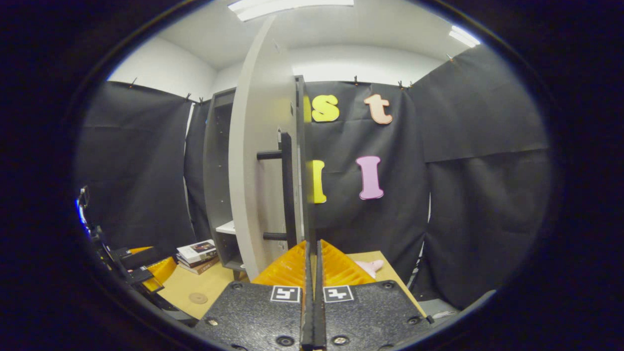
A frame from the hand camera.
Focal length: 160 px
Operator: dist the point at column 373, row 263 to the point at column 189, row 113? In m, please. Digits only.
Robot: 1.643
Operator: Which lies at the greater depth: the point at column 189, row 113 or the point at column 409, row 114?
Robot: point at column 189, row 113
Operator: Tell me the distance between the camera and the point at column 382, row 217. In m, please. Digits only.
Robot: 0.724
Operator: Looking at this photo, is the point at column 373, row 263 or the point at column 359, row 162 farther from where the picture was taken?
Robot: point at column 359, row 162
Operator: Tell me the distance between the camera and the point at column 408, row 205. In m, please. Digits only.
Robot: 0.722
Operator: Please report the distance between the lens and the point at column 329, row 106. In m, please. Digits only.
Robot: 0.767
